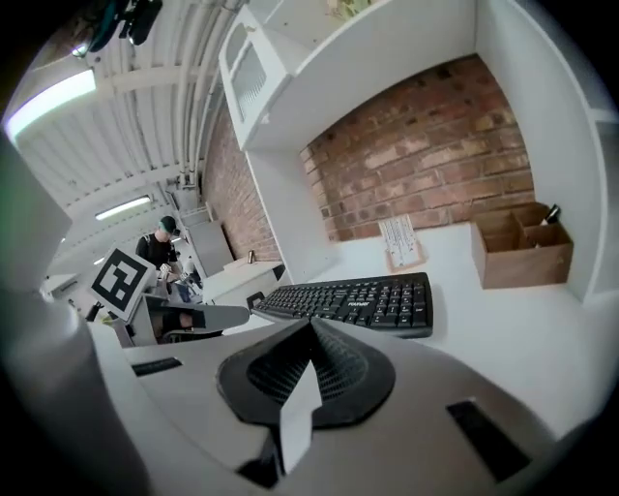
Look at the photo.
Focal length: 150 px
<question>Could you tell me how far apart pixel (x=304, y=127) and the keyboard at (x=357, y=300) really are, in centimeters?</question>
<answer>51.3cm</answer>
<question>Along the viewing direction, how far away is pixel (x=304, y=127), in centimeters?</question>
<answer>39.3cm</answer>
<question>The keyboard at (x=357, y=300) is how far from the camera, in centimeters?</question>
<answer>24.5cm</answer>
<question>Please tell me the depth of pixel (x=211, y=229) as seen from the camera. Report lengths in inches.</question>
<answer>82.1in</answer>
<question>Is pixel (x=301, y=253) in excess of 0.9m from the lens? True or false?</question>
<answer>False</answer>
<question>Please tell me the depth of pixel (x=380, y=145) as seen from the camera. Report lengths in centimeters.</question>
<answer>40.0cm</answer>
